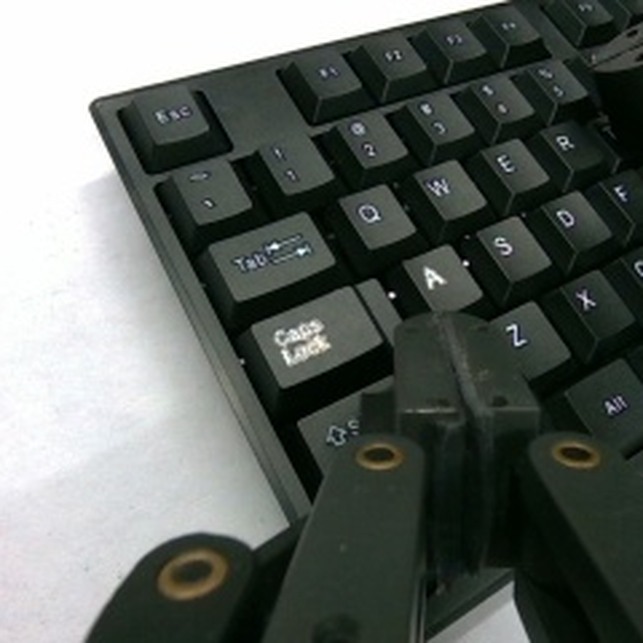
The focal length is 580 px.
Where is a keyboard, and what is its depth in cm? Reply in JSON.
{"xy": [379, 178], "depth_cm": 13.1}
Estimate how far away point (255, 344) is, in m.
0.106
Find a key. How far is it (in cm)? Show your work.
Location: (312, 352)
Opposite edges: (254, 380), (373, 326)
Size in the image = √((373 − 254)² + (380 − 326)²) = 131 px
Real size ≈ 2.4 cm
Distance from the camera = focal length × real size / size in the image = 580 × 2.4 / 131 = 10.6 cm
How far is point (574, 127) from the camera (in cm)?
14.7
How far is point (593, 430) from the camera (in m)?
0.112
